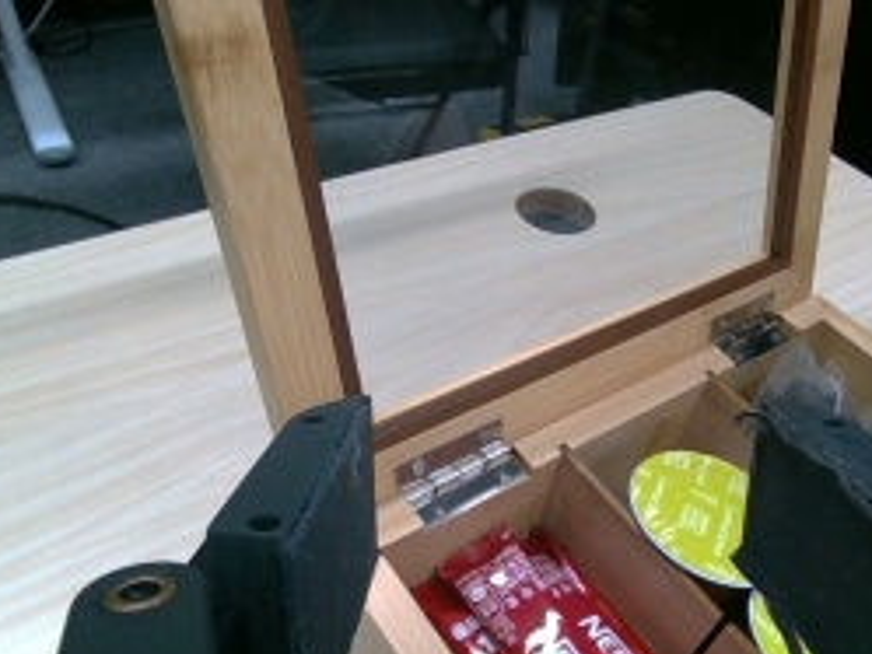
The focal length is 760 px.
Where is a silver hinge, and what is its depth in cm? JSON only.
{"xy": [471, 466], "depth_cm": 22.9}
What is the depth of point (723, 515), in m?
0.230
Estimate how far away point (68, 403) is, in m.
0.316
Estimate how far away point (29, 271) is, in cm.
36.6
